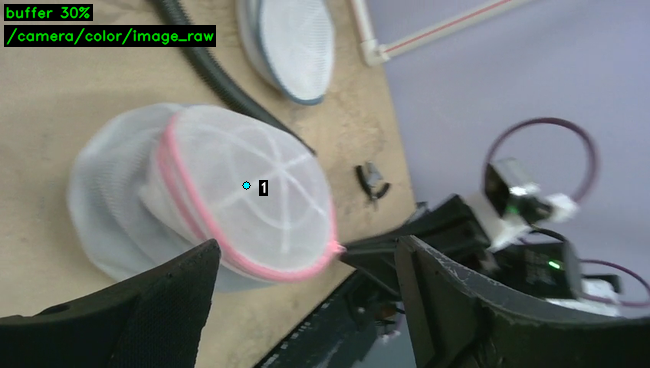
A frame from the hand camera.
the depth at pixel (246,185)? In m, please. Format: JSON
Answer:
{"value_m": 0.223}
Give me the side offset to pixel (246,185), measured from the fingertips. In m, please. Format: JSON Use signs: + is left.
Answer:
{"left_m": 0.049}
